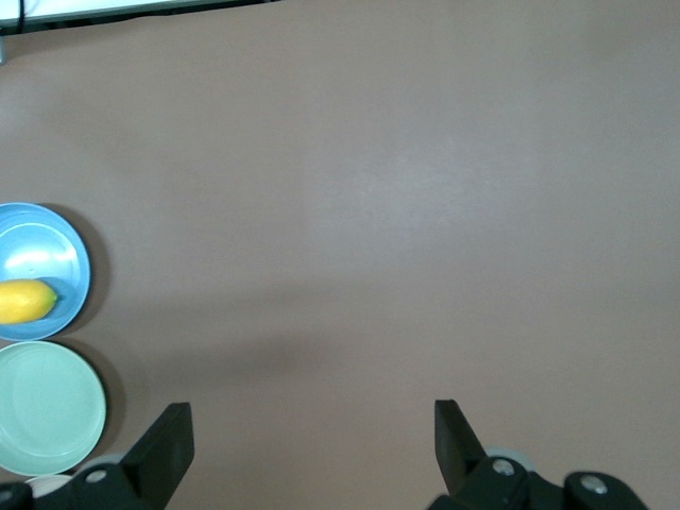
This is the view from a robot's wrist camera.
What is the depth value of the lemon @ column 23, row 301 in m? A rough figure will do. -> That's 0.55 m.
Is the point at column 187, row 438 in front of the point at column 596, row 39, as seen from the camera? Yes or no? -> yes
With the point at column 604, row 490 as zero, what's the depth of the point at column 44, row 43 in m? A rough figure will do. -> 0.49 m behind.
What is the true 3D distance from the point at column 596, row 39 to the blue plate @ column 40, row 240 in m? A rough figure will do. -> Straight line: 0.84 m.
How far away does the blue plate @ column 40, row 240 sit from the point where this was shot in m? A rough figure will do. -> About 0.59 m.
How far away does the point at column 653, row 471 sit from the point where this was shot in m? A rough figure will do. -> It's 0.61 m away.
what is distance of the point at column 494, row 375 to the camera
Report lengths in m. A rough figure will do. -> Around 0.60 m.
Any idea how far the lemon @ column 23, row 301 is from the point at column 44, row 43 in m? A rough figure will do. -> About 0.37 m.
